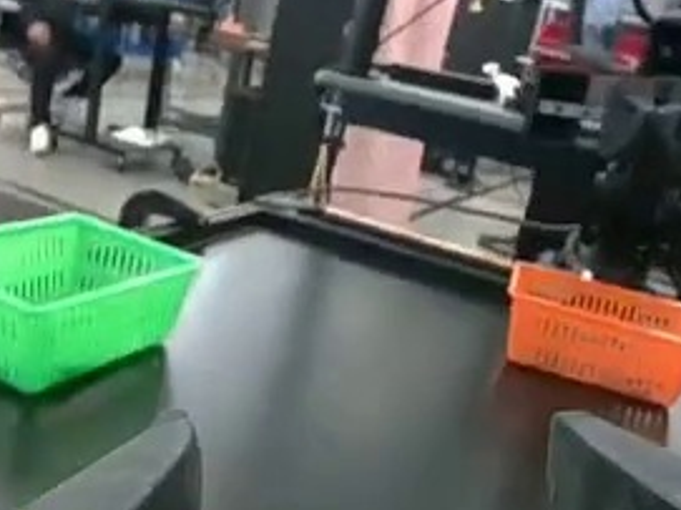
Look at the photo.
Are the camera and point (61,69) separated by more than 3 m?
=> Yes
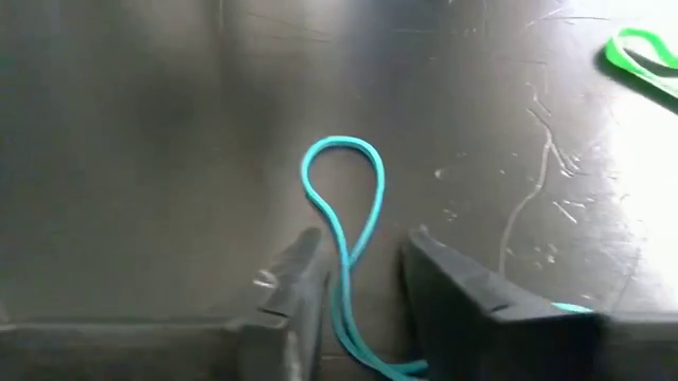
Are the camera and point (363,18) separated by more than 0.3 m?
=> No
